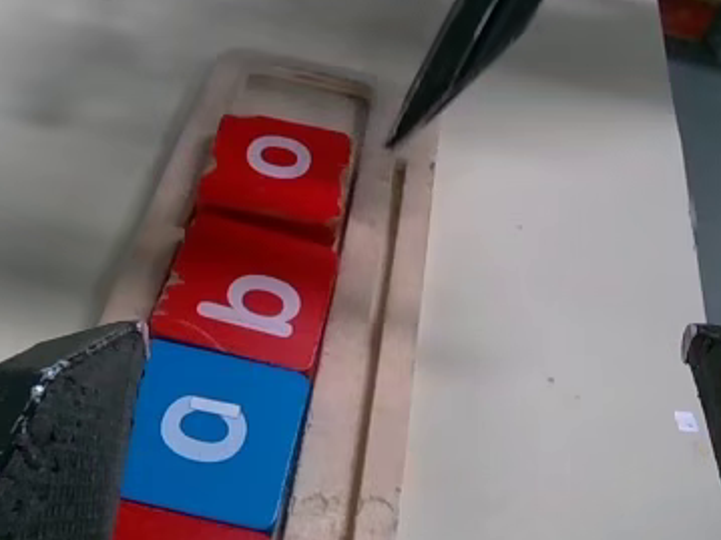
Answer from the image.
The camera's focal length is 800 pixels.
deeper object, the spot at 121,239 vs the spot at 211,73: spot at 211,73
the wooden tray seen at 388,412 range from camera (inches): 5.5
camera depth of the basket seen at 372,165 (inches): Not in view.
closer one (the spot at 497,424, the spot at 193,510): spot at 193,510
